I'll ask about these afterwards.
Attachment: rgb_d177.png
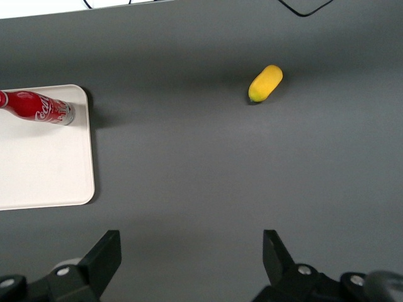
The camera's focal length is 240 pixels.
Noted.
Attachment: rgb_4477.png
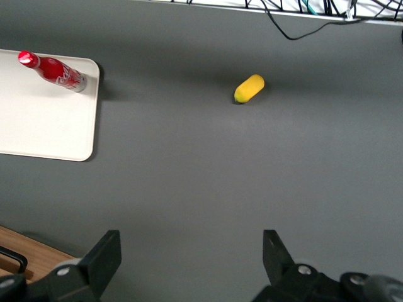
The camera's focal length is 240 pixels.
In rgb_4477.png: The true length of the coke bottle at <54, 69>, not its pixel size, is 0.172 meters.
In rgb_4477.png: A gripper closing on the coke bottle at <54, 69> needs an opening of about 0.051 meters.
